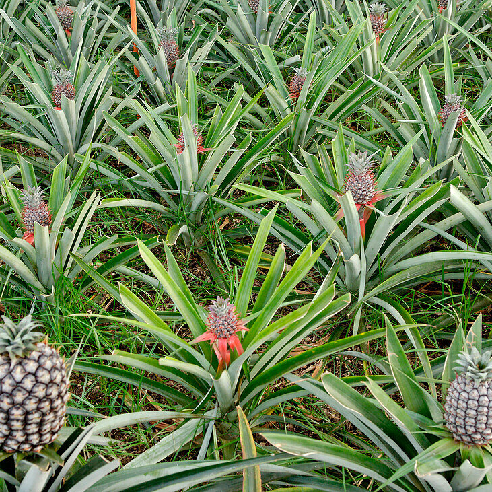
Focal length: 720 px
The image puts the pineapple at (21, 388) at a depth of 1077 millimetres.
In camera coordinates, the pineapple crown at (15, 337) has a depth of 1093 millimetres.
